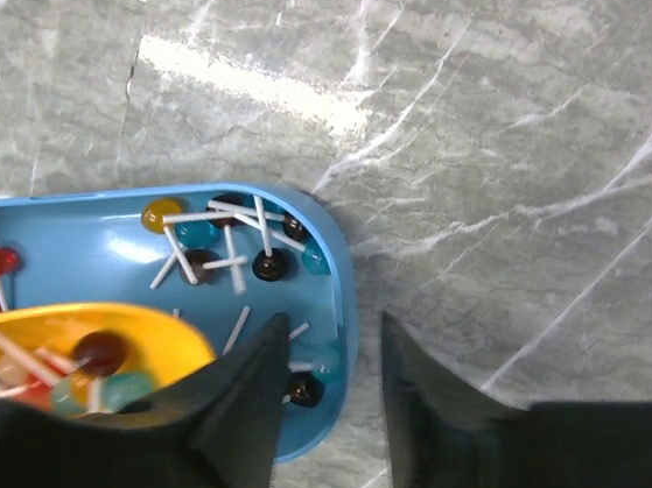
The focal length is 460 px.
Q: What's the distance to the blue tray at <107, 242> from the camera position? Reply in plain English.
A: Depth: 19.9 centimetres.
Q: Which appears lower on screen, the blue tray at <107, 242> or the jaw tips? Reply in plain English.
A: The jaw tips are lower in the frame.
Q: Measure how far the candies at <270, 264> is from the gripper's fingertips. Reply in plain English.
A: I estimate 4.4 centimetres.
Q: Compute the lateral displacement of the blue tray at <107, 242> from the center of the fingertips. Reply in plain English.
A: Estimate: 10.0 centimetres left.
